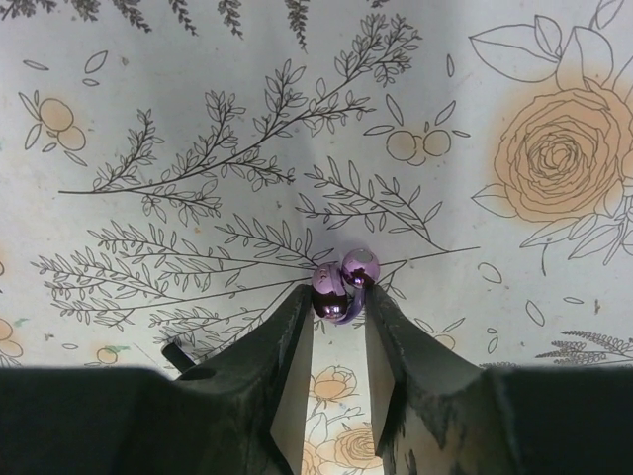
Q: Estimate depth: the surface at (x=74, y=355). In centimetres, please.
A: 17.6 cm
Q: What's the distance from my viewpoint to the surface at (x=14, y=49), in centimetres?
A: 12.7 cm
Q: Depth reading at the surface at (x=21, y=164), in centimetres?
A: 14.2 cm
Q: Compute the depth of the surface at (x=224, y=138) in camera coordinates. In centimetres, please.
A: 13.2 cm
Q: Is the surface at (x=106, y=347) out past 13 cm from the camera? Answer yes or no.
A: yes
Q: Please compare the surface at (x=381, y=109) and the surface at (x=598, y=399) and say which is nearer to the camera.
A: the surface at (x=598, y=399)
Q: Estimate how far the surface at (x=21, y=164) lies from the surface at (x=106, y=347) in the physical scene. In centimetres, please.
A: 7.5 cm
